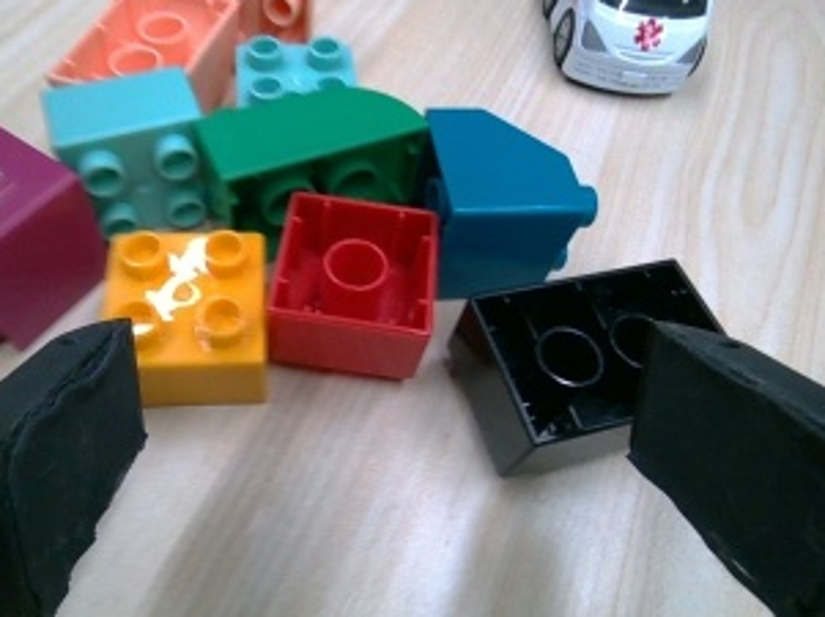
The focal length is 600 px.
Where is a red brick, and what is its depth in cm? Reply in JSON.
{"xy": [357, 303], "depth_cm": 12.2}
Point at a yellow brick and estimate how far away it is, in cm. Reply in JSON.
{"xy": [190, 313], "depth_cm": 11.9}
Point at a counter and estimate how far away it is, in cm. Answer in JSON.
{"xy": [327, 538], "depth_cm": 11.5}
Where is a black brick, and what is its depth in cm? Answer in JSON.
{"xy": [563, 355], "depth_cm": 12.2}
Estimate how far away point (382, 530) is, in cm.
11.6
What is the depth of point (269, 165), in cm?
12.6
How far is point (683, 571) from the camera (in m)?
0.116
